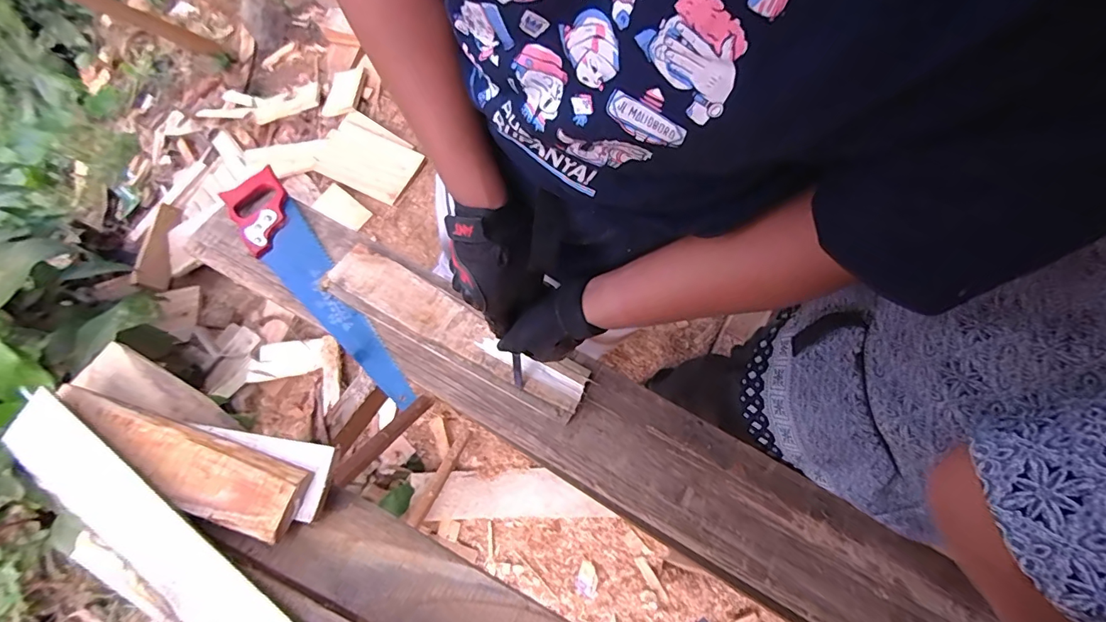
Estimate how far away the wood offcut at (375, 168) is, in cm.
158.1
